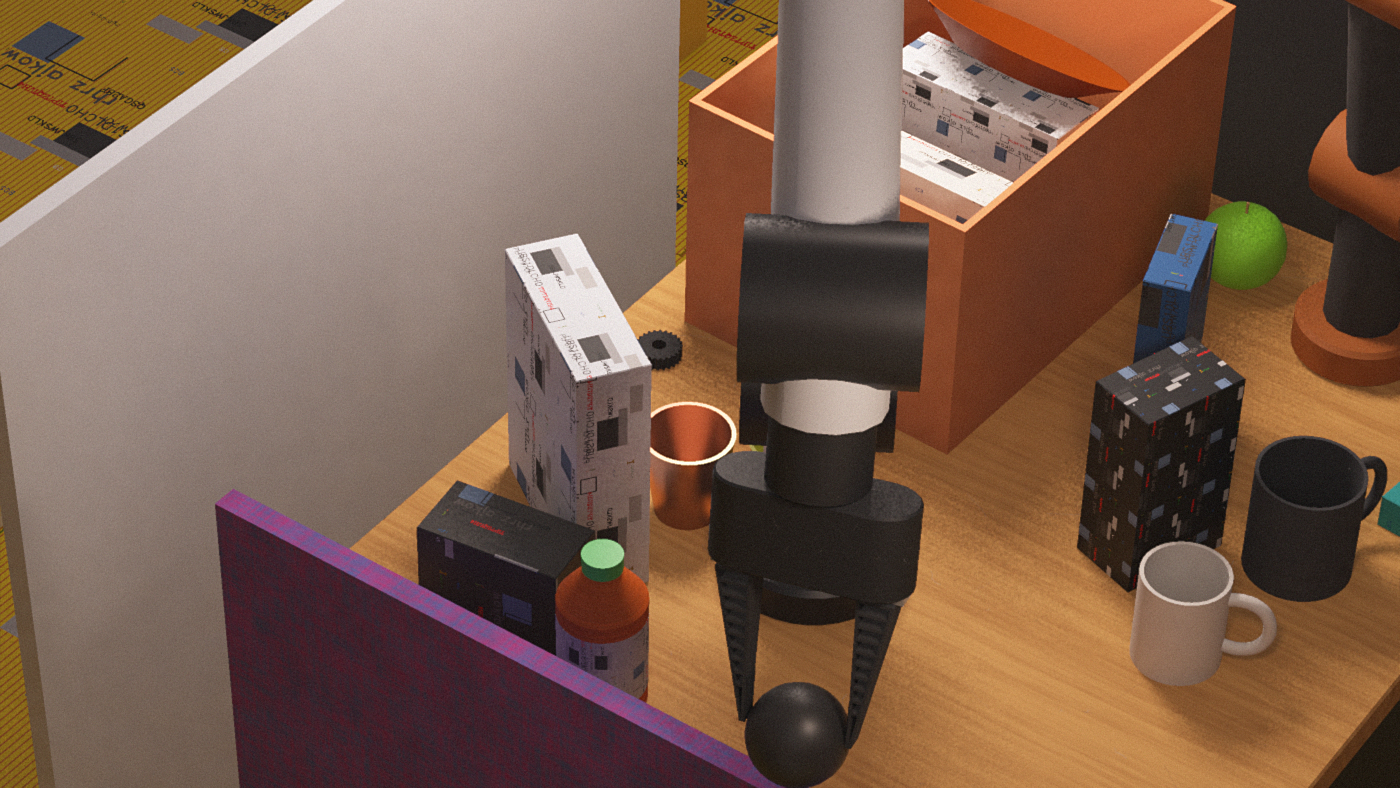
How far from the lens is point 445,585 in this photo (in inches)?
109.04

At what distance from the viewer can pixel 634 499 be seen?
108.92 inches

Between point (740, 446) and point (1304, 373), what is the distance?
0.46 m

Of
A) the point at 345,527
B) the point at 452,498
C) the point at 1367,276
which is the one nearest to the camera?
the point at 452,498

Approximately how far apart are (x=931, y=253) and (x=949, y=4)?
1.085 ft

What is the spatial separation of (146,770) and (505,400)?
51.0 cm

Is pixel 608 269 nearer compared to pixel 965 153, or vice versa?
pixel 965 153

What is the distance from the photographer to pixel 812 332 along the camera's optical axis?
7.383 ft

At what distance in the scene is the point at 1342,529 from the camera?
2783mm

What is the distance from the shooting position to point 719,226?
2.97 meters

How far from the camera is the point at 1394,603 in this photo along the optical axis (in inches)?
111.17

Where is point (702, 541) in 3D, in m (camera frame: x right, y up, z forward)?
(0.002, -0.112, 2.862)

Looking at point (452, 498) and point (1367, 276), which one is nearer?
point (452, 498)

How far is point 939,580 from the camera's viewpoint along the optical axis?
283.4 cm

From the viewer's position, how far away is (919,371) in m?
2.26

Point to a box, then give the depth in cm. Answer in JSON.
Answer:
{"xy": [1159, 457], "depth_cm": 275.0}

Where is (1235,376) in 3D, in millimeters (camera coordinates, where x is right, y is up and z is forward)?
(391, 13, 2762)

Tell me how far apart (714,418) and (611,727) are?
38.5 centimetres
